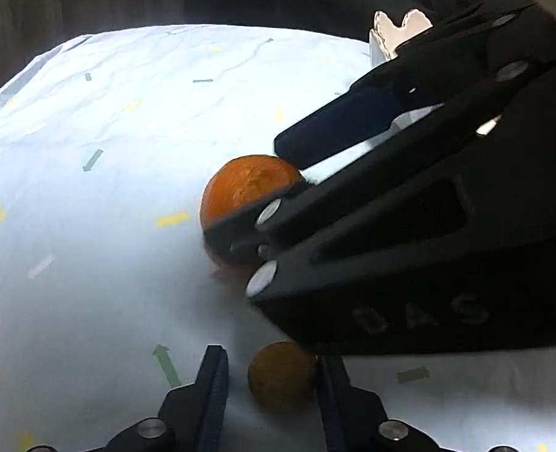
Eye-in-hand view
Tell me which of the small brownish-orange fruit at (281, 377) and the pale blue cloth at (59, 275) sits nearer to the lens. The small brownish-orange fruit, I think.
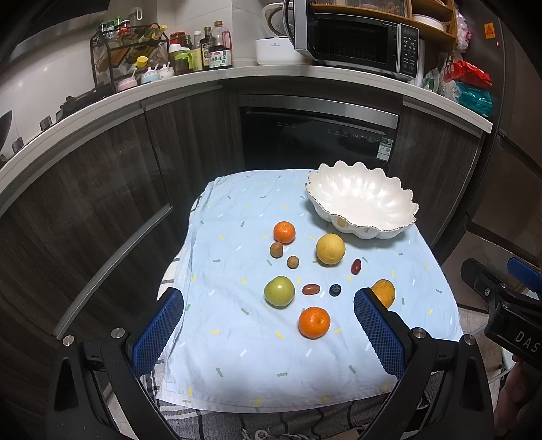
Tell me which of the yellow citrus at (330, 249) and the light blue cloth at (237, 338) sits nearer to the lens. The light blue cloth, I think.
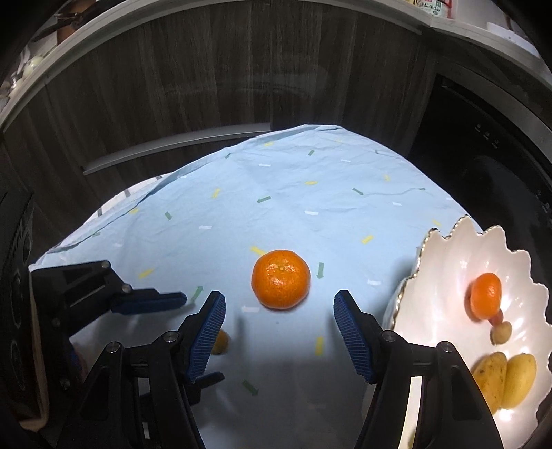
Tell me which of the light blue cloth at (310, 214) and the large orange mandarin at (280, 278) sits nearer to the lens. The large orange mandarin, I think.
